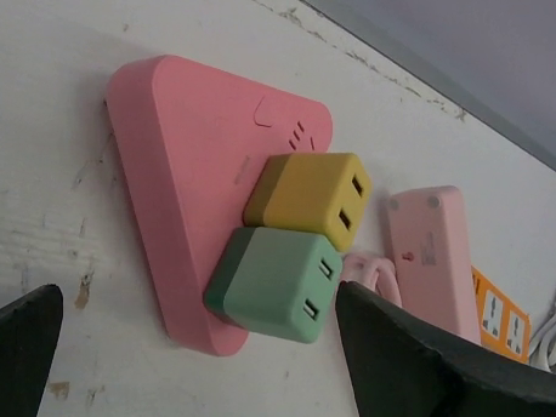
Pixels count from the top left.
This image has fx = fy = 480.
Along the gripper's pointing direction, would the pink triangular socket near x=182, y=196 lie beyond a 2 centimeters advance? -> Yes
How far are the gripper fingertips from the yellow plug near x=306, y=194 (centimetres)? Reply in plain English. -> About 7.4 centimeters from the yellow plug near x=306, y=194.
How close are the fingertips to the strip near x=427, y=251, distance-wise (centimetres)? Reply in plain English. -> Roughly 22.1 centimeters.
